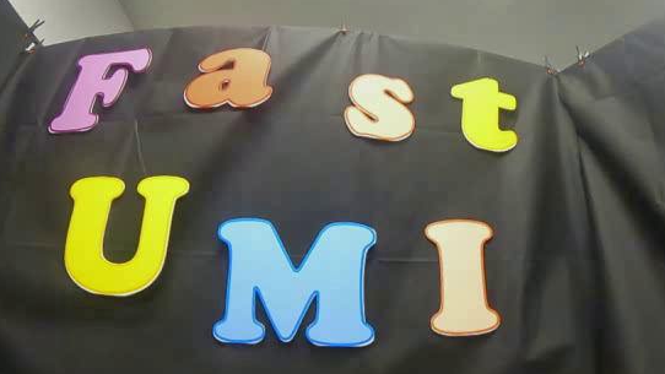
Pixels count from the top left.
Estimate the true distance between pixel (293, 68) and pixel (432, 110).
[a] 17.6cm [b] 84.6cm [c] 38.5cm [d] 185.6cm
c
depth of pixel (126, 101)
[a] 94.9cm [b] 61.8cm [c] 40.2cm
a
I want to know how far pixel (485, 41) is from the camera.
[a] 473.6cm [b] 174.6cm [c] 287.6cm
b
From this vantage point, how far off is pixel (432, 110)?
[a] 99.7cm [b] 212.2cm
a
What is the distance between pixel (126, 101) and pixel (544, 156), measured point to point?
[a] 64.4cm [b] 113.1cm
b
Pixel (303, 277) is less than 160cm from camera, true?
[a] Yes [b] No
a
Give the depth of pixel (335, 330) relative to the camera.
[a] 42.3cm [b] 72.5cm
b
